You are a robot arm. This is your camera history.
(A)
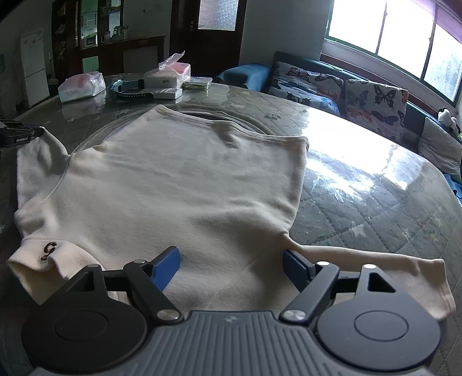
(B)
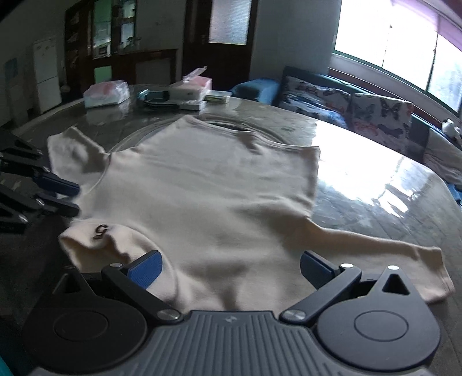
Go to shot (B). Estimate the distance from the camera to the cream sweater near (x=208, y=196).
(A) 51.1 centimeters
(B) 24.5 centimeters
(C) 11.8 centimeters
B
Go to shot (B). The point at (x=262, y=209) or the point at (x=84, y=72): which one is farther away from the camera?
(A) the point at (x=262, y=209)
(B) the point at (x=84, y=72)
B
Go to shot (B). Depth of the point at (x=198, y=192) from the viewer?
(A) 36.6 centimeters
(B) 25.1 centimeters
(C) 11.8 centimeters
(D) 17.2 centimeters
B
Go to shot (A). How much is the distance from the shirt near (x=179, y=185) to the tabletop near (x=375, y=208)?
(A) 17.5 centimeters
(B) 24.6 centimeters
B
